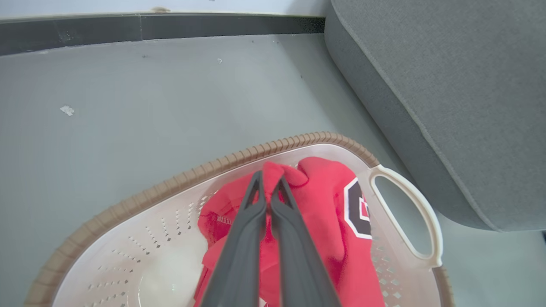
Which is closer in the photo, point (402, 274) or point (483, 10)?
point (402, 274)

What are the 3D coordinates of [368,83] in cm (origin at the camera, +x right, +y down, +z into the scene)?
(18.9, -13.7, 40.7)

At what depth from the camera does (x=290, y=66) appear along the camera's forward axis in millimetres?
490

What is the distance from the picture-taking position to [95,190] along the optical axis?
0.25m

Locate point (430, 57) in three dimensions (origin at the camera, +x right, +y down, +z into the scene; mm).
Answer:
(250, -152, 316)

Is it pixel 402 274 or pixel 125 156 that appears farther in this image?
pixel 125 156

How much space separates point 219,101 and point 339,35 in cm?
27.9

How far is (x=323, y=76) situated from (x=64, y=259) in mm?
536

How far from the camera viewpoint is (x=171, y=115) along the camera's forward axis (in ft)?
1.07

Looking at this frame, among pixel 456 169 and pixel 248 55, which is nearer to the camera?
pixel 456 169

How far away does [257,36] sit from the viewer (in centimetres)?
47.9

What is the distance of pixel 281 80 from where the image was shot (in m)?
0.46

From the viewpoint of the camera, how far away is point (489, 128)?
288mm

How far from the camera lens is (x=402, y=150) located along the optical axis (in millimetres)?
400

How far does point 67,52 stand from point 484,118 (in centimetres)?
62.5

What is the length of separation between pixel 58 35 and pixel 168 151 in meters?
0.23

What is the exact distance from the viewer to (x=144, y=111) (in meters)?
0.31
